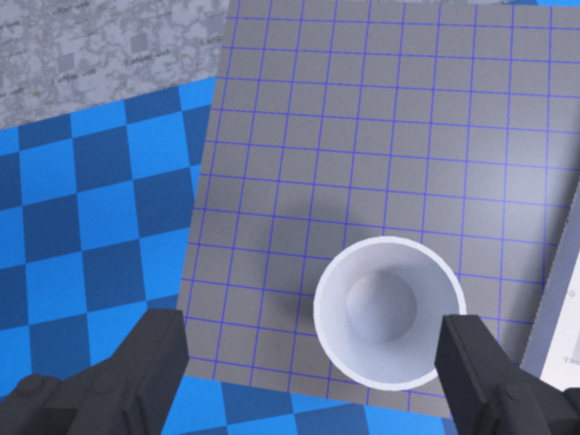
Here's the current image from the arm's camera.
Give the depth of the cup at (385,311) relative to the camera. Use mm. 271 mm
Does pixel (53,17) appear closer to the camera than pixel (126,100) in this picture? (Y/N) N
what depth is pixel (308,31) at
Use mm. 322 mm
Is the camera closer to pixel (225,252) than to pixel (55,91)? (Y/N) Y
What distance is pixel (306,70) from the camera at, in mm? 316 mm
What's the distance between the cup at (385,311) and pixel (55,91), in mm? 1594 mm
depth of pixel (118,319)
Use mm. 307 mm
Next, the distance between pixel (126,100) and pixel (53,17). Use mm. 1558 mm
